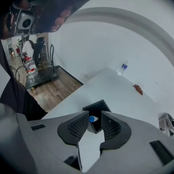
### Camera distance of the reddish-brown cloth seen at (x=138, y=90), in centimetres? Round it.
About 45 centimetres.

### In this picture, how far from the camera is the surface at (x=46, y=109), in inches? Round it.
Its depth is about 28 inches.

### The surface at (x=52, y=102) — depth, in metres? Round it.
0.81 metres.

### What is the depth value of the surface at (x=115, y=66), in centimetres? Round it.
It's about 60 centimetres away.

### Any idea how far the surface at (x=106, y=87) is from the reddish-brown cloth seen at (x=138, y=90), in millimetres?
About 484 millimetres, straight-line.

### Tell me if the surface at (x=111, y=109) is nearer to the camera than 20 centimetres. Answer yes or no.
No

